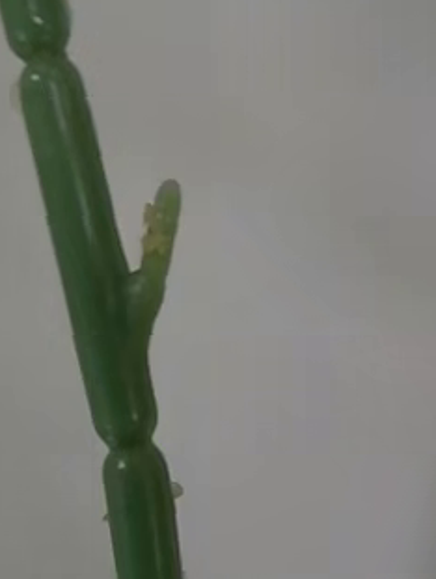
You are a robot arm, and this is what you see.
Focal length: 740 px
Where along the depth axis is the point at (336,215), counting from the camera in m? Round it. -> 0.22
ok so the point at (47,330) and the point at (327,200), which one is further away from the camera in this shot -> point at (47,330)
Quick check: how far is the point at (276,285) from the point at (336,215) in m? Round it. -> 0.03
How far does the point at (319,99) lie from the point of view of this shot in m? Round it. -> 0.22
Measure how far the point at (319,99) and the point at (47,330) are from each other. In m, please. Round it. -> 0.12
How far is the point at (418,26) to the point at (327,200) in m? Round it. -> 0.05
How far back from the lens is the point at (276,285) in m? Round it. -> 0.23
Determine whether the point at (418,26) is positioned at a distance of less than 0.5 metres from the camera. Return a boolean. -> true
